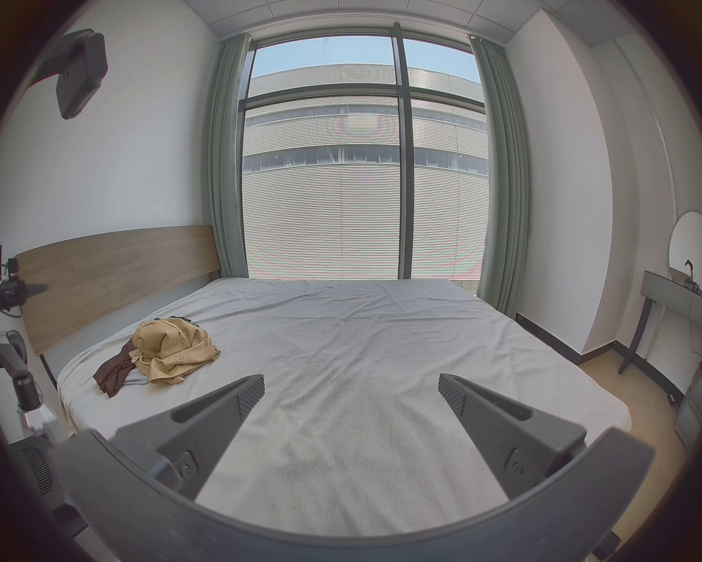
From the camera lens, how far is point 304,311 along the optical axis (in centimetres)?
89.7

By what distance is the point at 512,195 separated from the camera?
116.9 cm

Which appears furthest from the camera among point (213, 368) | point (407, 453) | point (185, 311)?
point (185, 311)

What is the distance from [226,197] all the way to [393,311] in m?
1.50

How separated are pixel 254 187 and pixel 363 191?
94.5 cm

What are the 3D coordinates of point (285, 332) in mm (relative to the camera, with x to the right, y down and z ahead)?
(-255, 198, 704)

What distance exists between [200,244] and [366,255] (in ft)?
4.49

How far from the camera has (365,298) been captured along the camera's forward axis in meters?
1.05

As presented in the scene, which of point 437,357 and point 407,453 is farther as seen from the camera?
point 437,357

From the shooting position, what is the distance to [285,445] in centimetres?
28.5

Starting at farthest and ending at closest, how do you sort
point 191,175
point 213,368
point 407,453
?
point 191,175 > point 213,368 > point 407,453

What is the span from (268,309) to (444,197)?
150.6cm

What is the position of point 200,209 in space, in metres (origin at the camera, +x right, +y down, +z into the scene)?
(-1.296, -0.622, 1.311)

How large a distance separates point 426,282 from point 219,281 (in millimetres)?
1644

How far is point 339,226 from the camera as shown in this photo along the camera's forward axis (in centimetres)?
152.1

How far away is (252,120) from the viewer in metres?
1.29

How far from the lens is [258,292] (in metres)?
1.16

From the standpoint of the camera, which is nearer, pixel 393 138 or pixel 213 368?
pixel 213 368

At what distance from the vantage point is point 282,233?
1526 mm

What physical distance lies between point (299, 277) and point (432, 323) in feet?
3.90

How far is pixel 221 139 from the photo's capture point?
113.4 centimetres

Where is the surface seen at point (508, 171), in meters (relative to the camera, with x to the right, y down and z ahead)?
(1.304, -0.909, 1.131)

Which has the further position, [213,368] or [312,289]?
[312,289]
